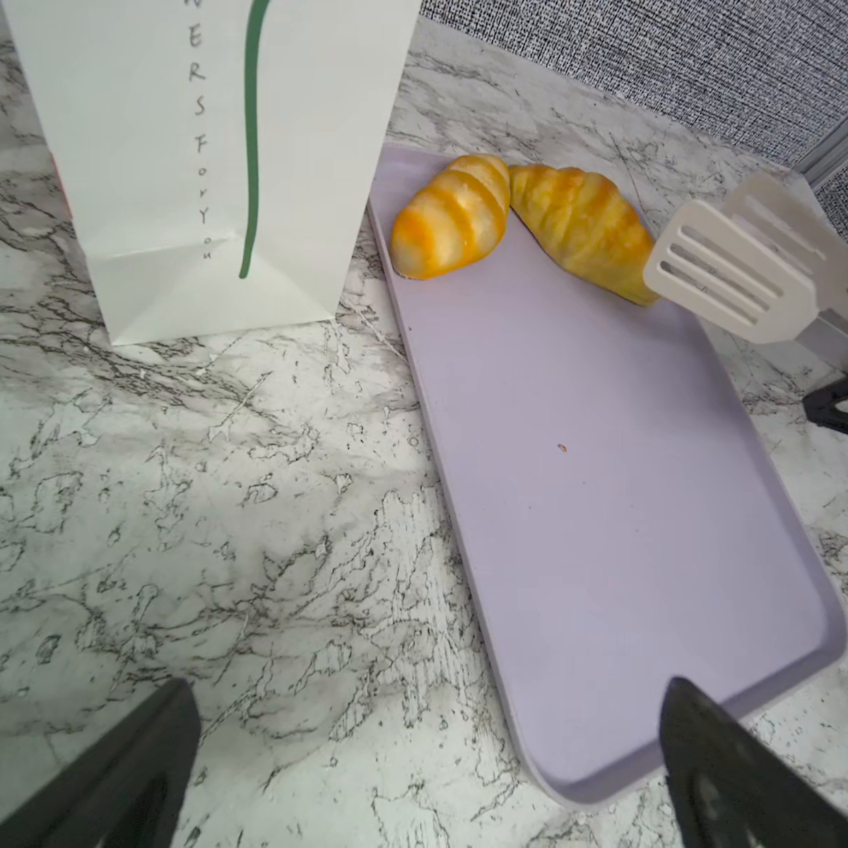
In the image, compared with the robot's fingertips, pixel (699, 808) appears lower.
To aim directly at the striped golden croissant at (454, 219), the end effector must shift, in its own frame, up.
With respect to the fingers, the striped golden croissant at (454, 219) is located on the right.
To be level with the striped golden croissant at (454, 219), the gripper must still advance 255 millimetres.
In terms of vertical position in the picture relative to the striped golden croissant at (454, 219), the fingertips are further down.
